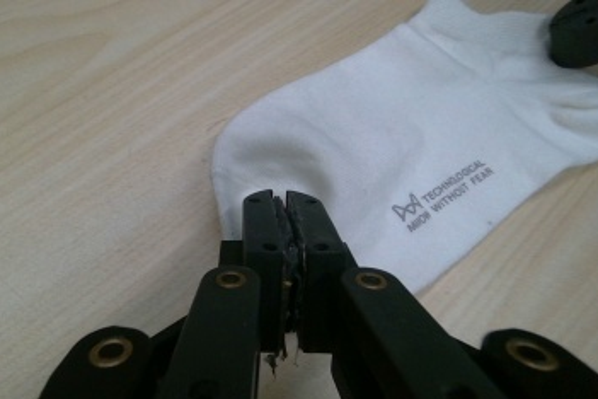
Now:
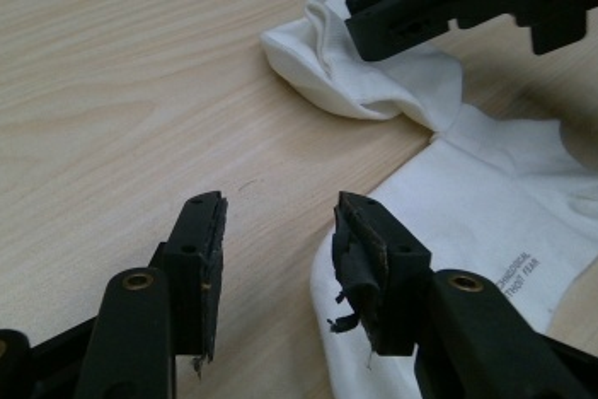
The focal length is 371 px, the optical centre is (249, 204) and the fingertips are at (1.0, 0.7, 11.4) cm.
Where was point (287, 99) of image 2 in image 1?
[265, 21]
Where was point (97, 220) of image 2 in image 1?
[44, 174]
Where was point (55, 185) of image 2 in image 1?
out of view
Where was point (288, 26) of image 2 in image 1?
out of view
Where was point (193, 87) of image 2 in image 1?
[153, 14]
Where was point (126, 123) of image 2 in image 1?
[74, 61]
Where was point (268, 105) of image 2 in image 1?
[242, 29]
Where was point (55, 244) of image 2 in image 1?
out of view
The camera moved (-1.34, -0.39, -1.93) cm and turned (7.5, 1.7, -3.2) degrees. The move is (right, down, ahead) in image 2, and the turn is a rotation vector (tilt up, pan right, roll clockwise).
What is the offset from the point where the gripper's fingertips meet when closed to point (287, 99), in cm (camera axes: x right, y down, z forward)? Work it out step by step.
Match in image 1: (265, 21)
Lens distortion: small
With the camera's turn undone = (265, 21) rotated by (-7.5, -1.7, 3.2) degrees = (262, 79)
Disparity in x = 262 − 287 = -25 px
Pixels from centre = 262 − 249 = 13 px
Depth = (focal length × move right − pixels from centre × move ahead) ÷ disparity = (371 × (-1.34) − 13 × (-1.93)) ÷ (-25) = (-497.14 − (-25.09)) ÷ (-25) = -472.05 ÷ (-25) = 18.9 cm
Right of the camera = (x − centre x) × depth ÷ focal length = (287 − 249) × 18.9 ÷ 371 = 1.9 cm
Down from the camera = (y − centre y) × depth ÷ focal length = (99 − 204) × 18.9 ÷ 371 = -5.3 cm
From the fingertips = (right, down, depth) − fingertips = (1.9, -5.3, 18.9) − (1.0, 0.7, 11.4) = (0.9, -6.0, 7.5) cm
Between the fingers? no
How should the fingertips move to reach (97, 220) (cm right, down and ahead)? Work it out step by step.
Match in image 1: (44, 174)
Lens distortion: small
With the camera's turn undone = (44, 174) rotated by (-7.5, -1.7, 3.2) degrees = (31, 211)
Disparity in x = 31 − 97 = -66 px
Pixels from centre = 31 − 249 = -218 px
Depth = (focal length × move right − pixels from centre × move ahead) ÷ disparity = (371 × (-1.34) − (-218) × (-1.93)) ÷ (-66) = (-497.14 − 420.74) ÷ (-66) = -917.88 ÷ (-66) = 13.9 cm
Right of the camera = (x − centre x) × depth ÷ focal length = (97 − 249) × 13.9 ÷ 371 = -5.7 cm
Down from the camera = (y − centre y) × depth ÷ focal length = (220 − 204) × 13.9 ÷ 371 = 0.6 cm
From the fingertips = (right, down, depth) − fingertips = (-5.7, 0.6, 13.9) − (1.0, 0.7, 11.4) = (-6.7, -0.1, 2.5) cm
Between the fingers? no
